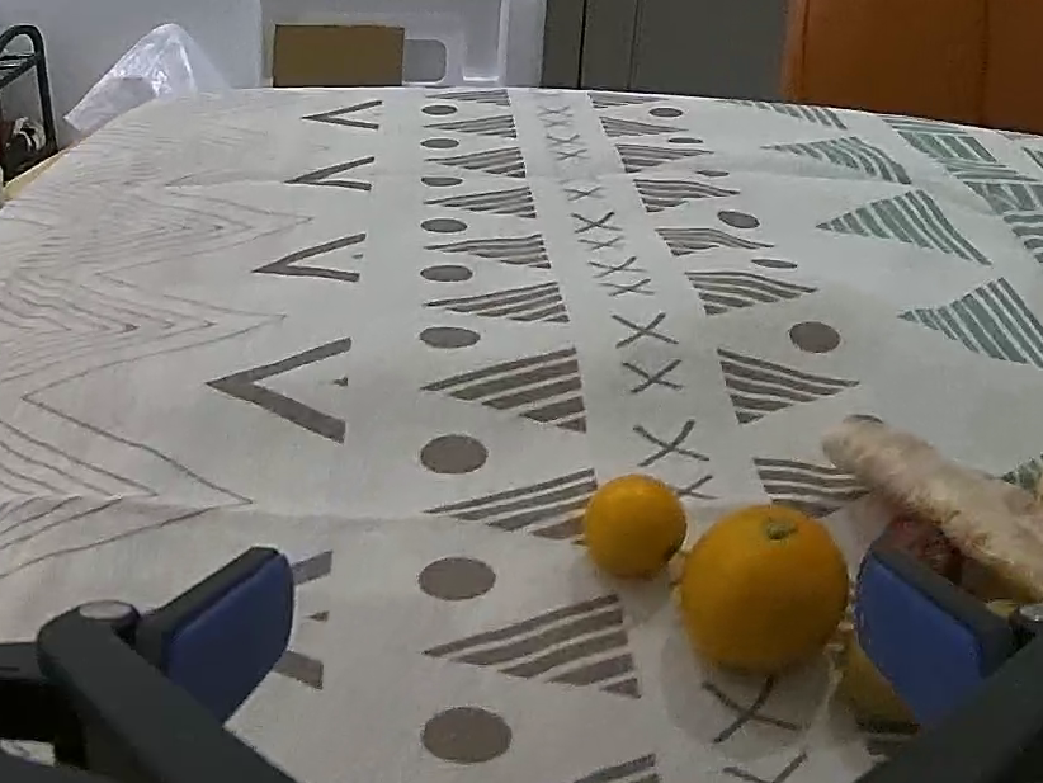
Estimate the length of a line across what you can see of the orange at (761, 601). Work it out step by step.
Actual size ~ 3.7 cm
Endpoints: (748, 670), (781, 507)
Size in pixels = sqrt((781 - 748)**2 + (670 - 507)**2) = 166 px
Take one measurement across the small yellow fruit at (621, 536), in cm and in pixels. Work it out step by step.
Actual size ~ 2.6 cm
Endpoints: (596, 563), (670, 488)
Size in pixels = sqrt((670 - 596)**2 + (563 - 488)**2) = 105 px
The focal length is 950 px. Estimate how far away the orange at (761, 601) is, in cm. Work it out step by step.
Distance = focal length * actual size / size in pixels = 950 * 3.7 / 166 = 21.2 cm
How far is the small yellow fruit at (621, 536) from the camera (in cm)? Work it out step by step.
Distance = focal length * actual size / size in pixels = 950 * 2.6 / 105 = 23.5 cm
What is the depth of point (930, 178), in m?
0.46
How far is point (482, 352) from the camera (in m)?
0.29
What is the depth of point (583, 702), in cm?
19.7
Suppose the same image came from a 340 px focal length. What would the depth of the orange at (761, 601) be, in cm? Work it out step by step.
Distance = focal length * actual size / size in pixels = 340 * 3.7 / 166 = 7.6 cm
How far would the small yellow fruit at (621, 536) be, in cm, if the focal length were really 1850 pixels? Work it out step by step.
Distance = focal length * actual size / size in pixels = 1850 * 2.6 / 105 = 45.8 cm
